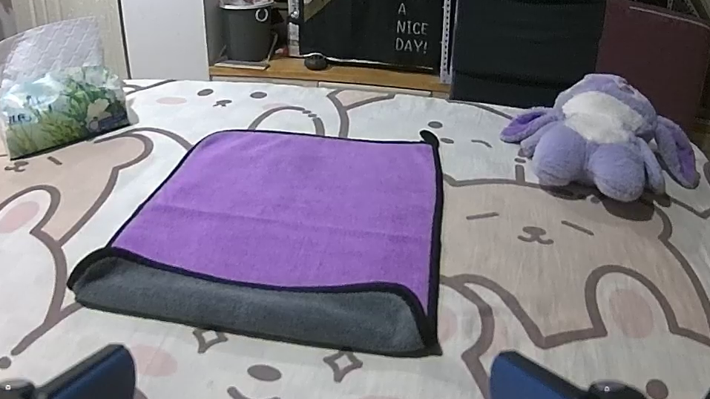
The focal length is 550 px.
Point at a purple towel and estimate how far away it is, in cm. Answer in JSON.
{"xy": [271, 233], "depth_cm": 51.5}
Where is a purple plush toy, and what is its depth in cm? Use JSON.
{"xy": [593, 139], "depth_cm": 54.9}
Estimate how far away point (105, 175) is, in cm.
61.6
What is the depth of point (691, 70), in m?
1.664
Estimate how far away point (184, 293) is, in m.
0.429
